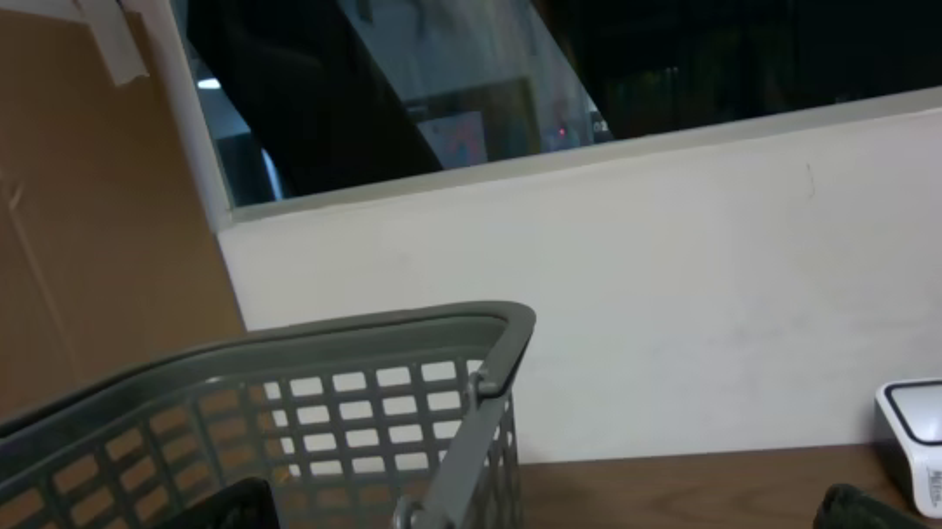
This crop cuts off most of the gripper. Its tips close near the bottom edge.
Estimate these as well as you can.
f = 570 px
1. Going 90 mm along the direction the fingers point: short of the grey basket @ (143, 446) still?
yes
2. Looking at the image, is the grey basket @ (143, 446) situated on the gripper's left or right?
left
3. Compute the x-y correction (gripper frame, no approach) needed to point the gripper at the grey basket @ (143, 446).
273 mm to the left and 177 mm down
